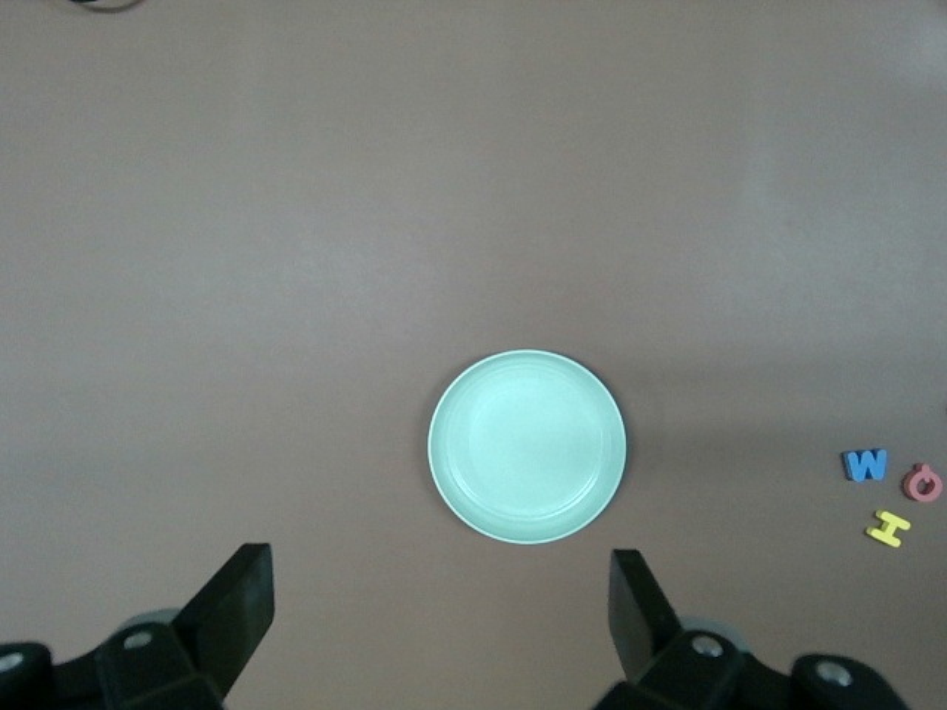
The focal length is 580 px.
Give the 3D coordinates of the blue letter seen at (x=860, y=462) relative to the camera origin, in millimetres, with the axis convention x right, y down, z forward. (394, 104, 585)
